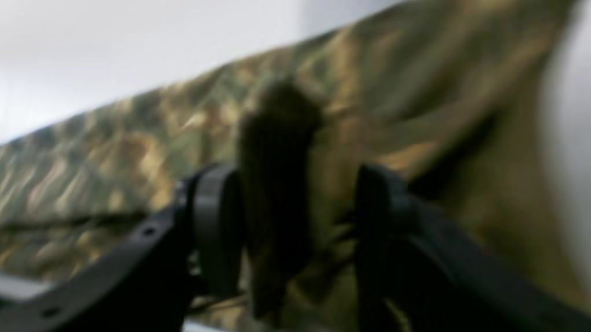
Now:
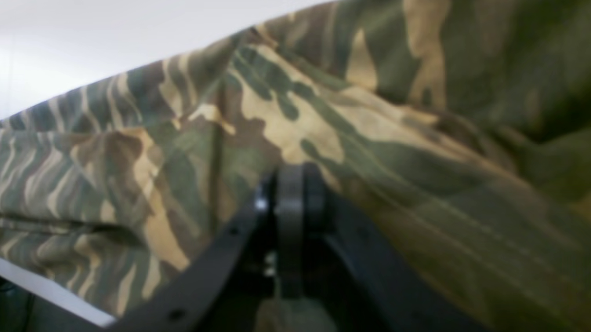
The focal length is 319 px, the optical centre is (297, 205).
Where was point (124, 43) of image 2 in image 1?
[118, 73]
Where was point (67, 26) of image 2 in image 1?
[64, 60]
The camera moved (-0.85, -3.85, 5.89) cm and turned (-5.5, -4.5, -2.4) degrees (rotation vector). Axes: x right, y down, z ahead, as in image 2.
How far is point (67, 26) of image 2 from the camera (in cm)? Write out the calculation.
Match in image 1: (64, 60)
Lens distortion: small
With the camera's turn undone = (64, 60) rotated by (5.5, 4.5, 2.4) degrees = (97, 21)
Parallax in x = 97 − 67 = 30 px
Pixels from centre = 97 − 297 = -200 px
Depth = (focal length × move right − pixels from centre × move ahead) ÷ parallax = (319 × (-0.85) − (-200) × 5.89) ÷ 30 = (-271.15 − (-1178)) ÷ 30 = 906.85 ÷ 30 = 30.2 cm
